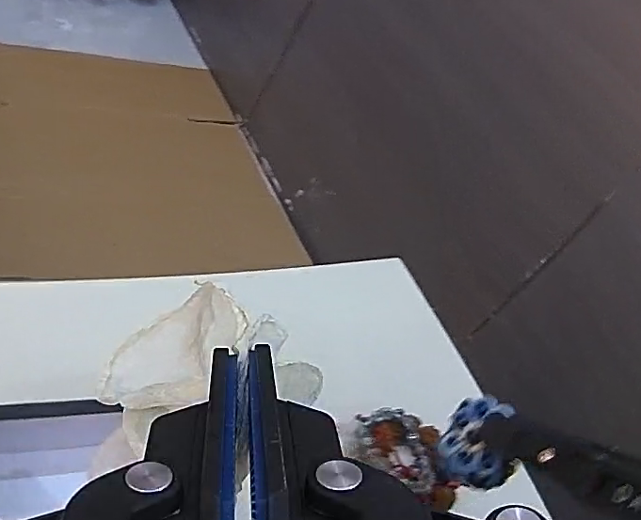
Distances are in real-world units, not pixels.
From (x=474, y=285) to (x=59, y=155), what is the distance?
31.44 inches

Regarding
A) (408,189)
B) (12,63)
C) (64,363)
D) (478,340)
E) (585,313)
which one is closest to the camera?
(64,363)

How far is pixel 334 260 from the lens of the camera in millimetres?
1144

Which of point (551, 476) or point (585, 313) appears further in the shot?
point (585, 313)

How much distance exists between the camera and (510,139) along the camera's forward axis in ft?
2.749

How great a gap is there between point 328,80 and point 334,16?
138mm

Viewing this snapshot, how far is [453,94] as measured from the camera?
2.995 feet

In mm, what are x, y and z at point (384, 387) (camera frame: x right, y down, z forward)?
(49, 96, 427)

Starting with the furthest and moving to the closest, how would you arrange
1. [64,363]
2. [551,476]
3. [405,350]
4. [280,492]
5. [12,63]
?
[12,63], [405,350], [64,363], [551,476], [280,492]

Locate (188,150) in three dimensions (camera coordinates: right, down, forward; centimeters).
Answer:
(-28.8, -24.1, 123.6)

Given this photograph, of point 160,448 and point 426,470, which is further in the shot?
point 426,470

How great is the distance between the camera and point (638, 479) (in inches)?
6.97

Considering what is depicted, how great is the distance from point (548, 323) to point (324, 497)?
0.794m

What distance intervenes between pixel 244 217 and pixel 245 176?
137 mm

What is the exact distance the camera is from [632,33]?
66.8cm

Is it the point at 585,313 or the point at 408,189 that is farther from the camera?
the point at 408,189

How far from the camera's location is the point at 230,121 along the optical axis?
4.569 ft

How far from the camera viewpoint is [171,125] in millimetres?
1269

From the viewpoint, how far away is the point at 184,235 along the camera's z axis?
1068mm

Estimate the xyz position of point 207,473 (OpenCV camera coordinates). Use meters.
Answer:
(-0.016, 0.033, 0.083)

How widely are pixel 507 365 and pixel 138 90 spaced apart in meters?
1.022

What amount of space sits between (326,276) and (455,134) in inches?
21.10

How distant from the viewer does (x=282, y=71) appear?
1257mm
